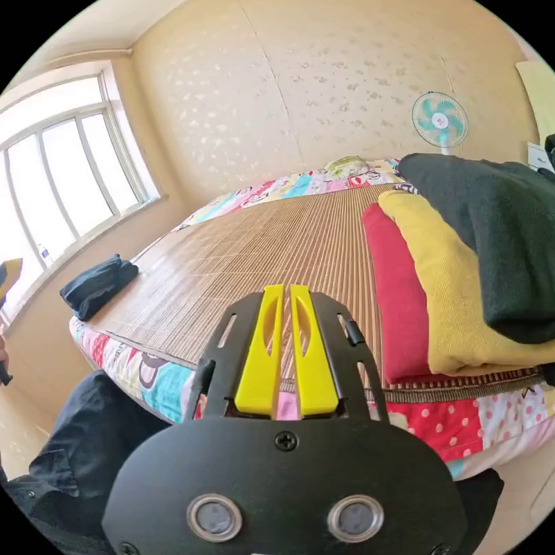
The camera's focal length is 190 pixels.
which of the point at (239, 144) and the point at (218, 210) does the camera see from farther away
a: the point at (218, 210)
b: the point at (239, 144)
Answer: b
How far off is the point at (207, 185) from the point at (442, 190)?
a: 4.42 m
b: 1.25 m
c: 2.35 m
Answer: c
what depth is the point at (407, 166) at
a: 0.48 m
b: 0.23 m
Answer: b
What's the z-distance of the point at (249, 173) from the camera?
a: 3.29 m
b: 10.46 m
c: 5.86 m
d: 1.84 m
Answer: d
